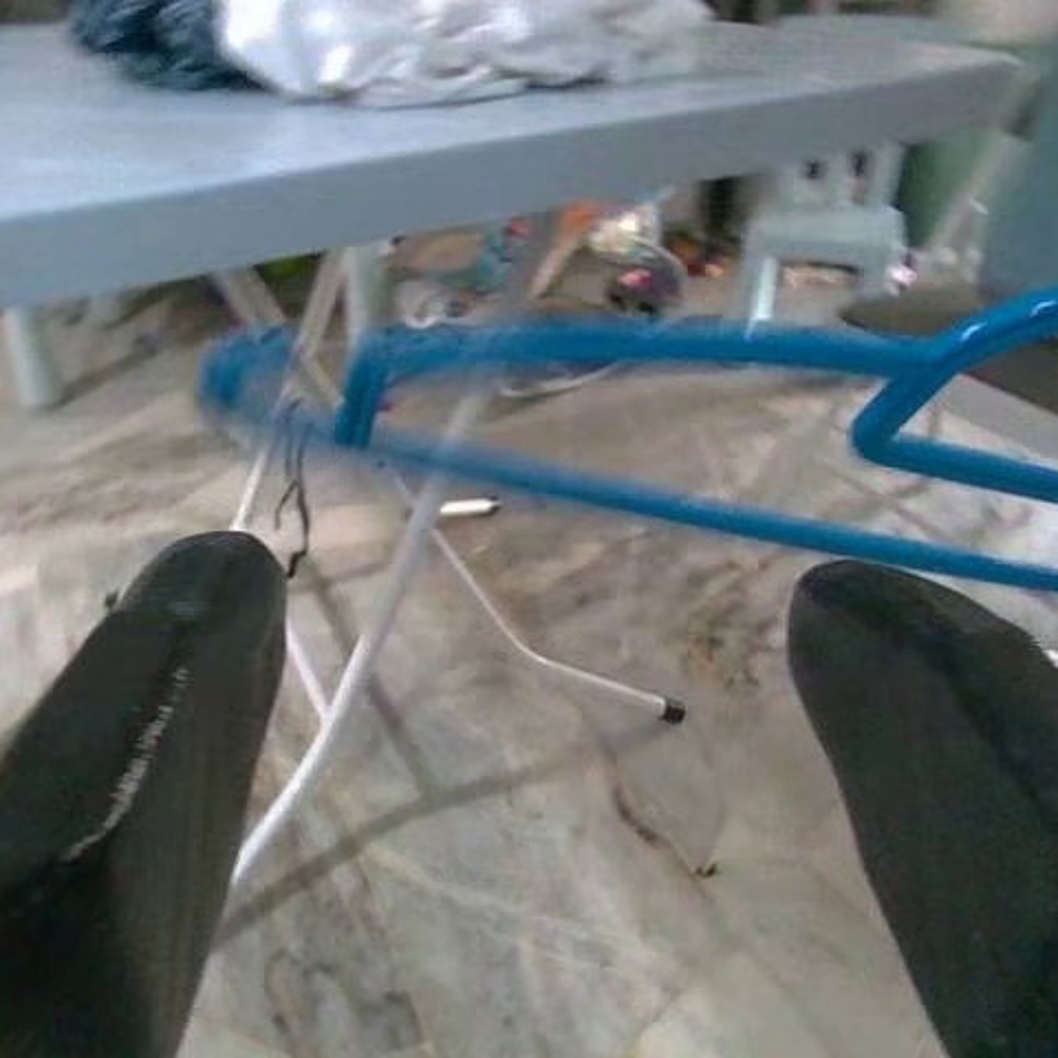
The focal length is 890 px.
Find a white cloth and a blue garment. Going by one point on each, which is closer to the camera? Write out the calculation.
White cloth: at (380, 54), depth ≈ 51.3 cm
Blue garment: at (159, 42), depth ≈ 59.2 cm
Comparison: 51.3 < 59.2
Closer to the camera: white cloth
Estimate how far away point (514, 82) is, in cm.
55.4
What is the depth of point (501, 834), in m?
0.970
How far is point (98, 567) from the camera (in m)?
1.364
